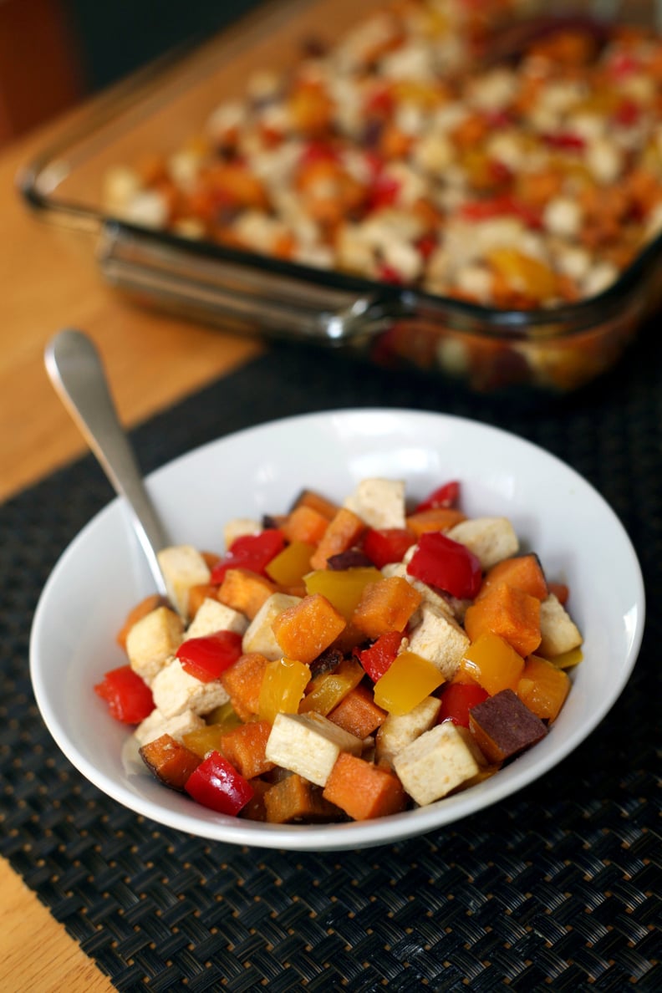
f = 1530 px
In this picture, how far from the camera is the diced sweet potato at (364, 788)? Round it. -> about 15 inches
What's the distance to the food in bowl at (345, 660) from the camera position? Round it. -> about 16 inches
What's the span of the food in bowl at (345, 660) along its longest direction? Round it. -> about 5 inches
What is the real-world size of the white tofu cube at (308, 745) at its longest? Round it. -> about 1 inch
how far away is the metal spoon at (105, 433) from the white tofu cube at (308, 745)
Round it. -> about 6 inches
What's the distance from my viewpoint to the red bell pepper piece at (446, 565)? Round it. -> about 16 inches
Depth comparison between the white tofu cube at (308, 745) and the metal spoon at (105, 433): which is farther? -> the metal spoon
